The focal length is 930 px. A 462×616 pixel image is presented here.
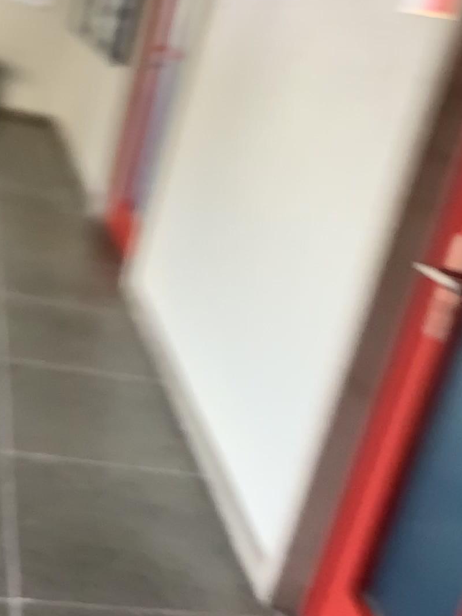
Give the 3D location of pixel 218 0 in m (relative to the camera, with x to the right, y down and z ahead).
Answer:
(-0.05, -1.37, 4.11)

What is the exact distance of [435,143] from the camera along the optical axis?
2071 mm

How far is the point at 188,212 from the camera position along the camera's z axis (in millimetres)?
3972

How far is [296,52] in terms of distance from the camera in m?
3.03

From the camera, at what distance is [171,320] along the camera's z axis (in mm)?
3860

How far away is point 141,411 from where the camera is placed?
3291 millimetres

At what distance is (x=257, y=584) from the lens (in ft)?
8.13

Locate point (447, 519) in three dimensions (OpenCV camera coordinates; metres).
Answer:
(0.54, 0.53, 2.38)

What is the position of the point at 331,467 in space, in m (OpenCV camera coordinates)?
(0.25, 0.40, 2.35)

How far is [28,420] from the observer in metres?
3.00

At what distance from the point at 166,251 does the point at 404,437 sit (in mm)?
2200

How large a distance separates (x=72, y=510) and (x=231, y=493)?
0.52 metres

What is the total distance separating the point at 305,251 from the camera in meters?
2.69

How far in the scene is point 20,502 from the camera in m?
2.54

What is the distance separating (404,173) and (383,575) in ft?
3.87
